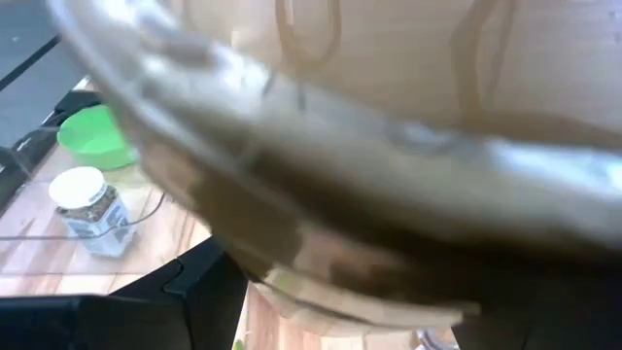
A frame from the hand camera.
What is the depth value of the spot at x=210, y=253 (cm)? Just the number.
7.7
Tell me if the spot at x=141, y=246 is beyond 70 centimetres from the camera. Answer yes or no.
no
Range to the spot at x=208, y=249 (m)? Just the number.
0.079
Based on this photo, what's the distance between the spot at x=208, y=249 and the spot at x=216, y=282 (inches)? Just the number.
0.4
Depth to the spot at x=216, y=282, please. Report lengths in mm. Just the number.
71
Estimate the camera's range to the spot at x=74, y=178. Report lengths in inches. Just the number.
12.5
